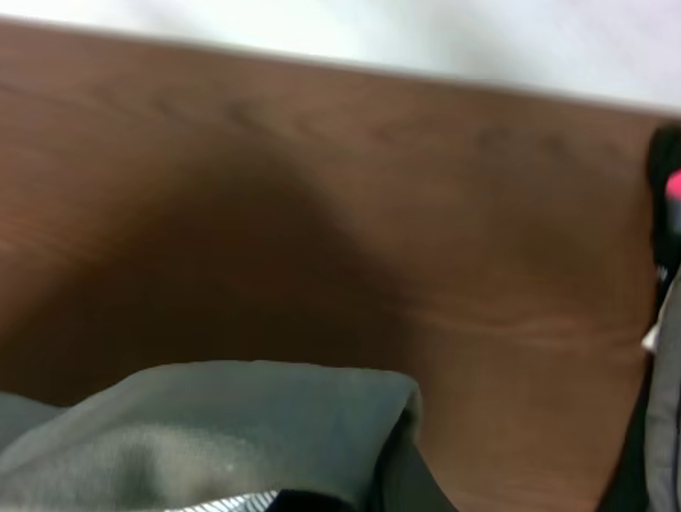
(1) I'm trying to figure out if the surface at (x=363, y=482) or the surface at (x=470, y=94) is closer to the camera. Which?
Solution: surface at (x=363, y=482)
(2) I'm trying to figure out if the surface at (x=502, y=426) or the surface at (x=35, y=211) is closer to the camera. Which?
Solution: surface at (x=502, y=426)
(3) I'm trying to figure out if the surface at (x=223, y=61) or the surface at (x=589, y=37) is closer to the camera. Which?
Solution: surface at (x=589, y=37)
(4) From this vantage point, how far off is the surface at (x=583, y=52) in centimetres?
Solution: 59.3
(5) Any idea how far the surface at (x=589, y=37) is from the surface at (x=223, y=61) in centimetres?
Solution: 48.1
